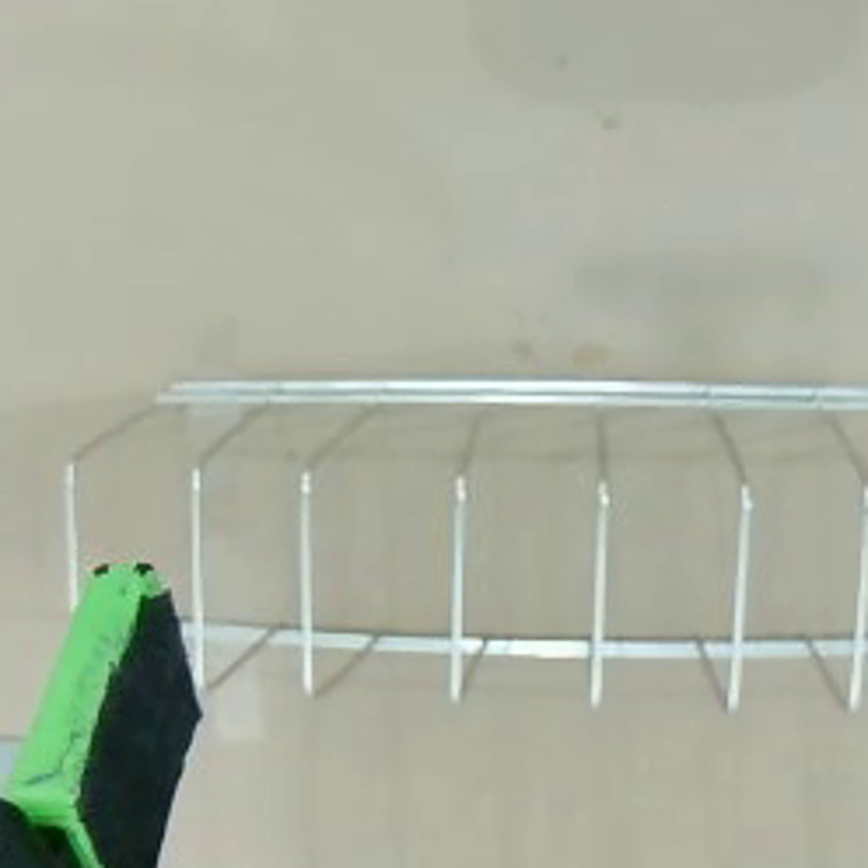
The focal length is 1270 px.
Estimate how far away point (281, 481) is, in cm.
43.4
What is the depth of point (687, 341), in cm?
42.8
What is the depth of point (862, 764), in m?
0.43
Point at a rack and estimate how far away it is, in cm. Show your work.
Location: (694, 523)
Edge pixels: (592, 705), (599, 383)
Size in the image = √((599 − 592)² + (705 − 383)²) = 322 px
True size ≈ 11.4 cm
Depth = focal length × true size / size in the image = 1270 × 11.4 / 322 = 45.0 cm
